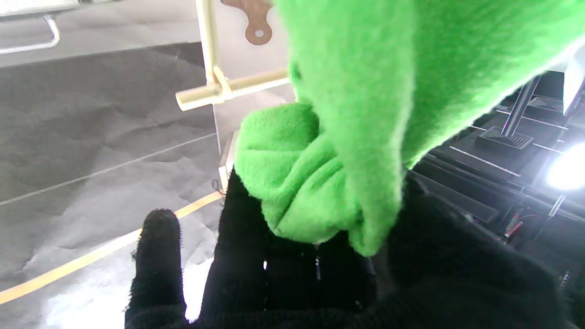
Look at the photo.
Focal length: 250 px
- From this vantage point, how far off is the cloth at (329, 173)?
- 79 mm.
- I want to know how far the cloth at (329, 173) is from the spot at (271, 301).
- 53 mm.
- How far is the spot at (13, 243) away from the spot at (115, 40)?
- 343 mm.
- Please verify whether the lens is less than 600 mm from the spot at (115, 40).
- Yes.
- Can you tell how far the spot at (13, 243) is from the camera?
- 369 mm.
